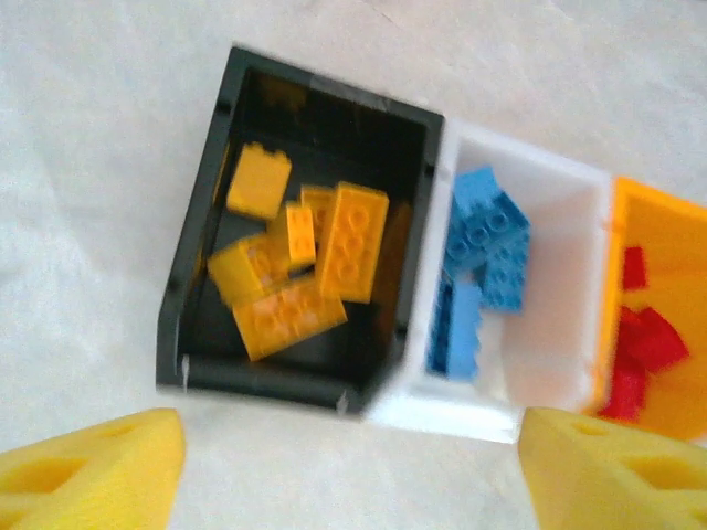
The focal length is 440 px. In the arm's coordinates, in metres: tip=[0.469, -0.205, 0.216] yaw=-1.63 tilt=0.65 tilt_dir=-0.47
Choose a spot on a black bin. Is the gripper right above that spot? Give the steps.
Black bin: at (194, 283)
Where the gripper would land: (266, 364)
Gap right in the picture: about -0.039 m
Gap up in the picture: about 0.044 m
Picture right, in the arm's axes = (cos(yaw), sin(yaw)) = (cos(-1.63), sin(-1.63)) = (-0.059, -0.998)
Picture up, in the arm's axes = (-sin(yaw), cos(yaw)) = (0.998, -0.059)
Move = gap right * picture right + gap up * picture up = -0.039 * (-0.059, -0.998) + 0.044 * (0.998, -0.059) = (0.046, 0.036) m
Goal = tip + move = (0.469, -0.205) + (0.046, 0.036) = (0.515, -0.169) m
Length of the move = sqrt(0.046^2 + 0.036^2) = 0.058 m
Lined up (within 0.02 m)? 0.058 >= 0.02, so no
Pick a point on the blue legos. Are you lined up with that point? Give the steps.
Blue legos: at (481, 248)
Where the gripper would land: (266, 364)
Gap right in the picture: about 0.141 m
Gap up in the picture: about 0.071 m
Picture right, in the arm's axes = (cos(yaw), sin(yaw)) = (cos(-1.63), sin(-1.63)) = (-0.059, -0.998)
Picture up, in the arm's axes = (-sin(yaw), cos(yaw)) = (0.998, -0.059)
Move = gap right * picture right + gap up * picture up = 0.141 * (-0.059, -0.998) + 0.071 * (0.998, -0.059) = (0.063, -0.145) m
Goal = tip + move = (0.469, -0.205) + (0.063, -0.145) = (0.532, -0.350) m
Length of the move = sqrt(0.063^2 + (-0.145)^2) = 0.158 m
Lined up (within 0.02 m)? 0.158 >= 0.02, so no
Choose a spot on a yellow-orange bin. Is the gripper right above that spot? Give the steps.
Yellow-orange bin: at (674, 237)
Where the gripper would land: (266, 364)
Gap right in the picture: about 0.288 m
Gap up in the picture: about 0.082 m
Picture right, in the arm's axes = (cos(yaw), sin(yaw)) = (cos(-1.63), sin(-1.63)) = (-0.059, -0.998)
Picture up, in the arm's axes = (-sin(yaw), cos(yaw)) = (0.998, -0.059)
Move = gap right * picture right + gap up * picture up = 0.288 * (-0.059, -0.998) + 0.082 * (0.998, -0.059) = (0.065, -0.292) m
Goal = tip + move = (0.469, -0.205) + (0.065, -0.292) = (0.534, -0.497) m
Length of the move = sqrt(0.065^2 + (-0.292)^2) = 0.299 m
Lined up (within 0.02 m)? 0.299 >= 0.02, so no
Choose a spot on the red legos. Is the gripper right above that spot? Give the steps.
Red legos: at (640, 342)
Where the gripper would land: (266, 364)
Gap right in the picture: about 0.265 m
Gap up in the picture: about 0.007 m
Picture right, in the arm's axes = (cos(yaw), sin(yaw)) = (cos(-1.63), sin(-1.63)) = (-0.059, -0.998)
Picture up, in the arm's axes = (-sin(yaw), cos(yaw)) = (0.998, -0.059)
Move = gap right * picture right + gap up * picture up = 0.265 * (-0.059, -0.998) + 0.007 * (0.998, -0.059) = (-0.009, -0.265) m
Goal = tip + move = (0.469, -0.205) + (-0.009, -0.265) = (0.460, -0.470) m
Length of the move = sqrt((-0.009)^2 + (-0.265)^2) = 0.265 m
Lined up (within 0.02 m)? 0.265 >= 0.02, so no
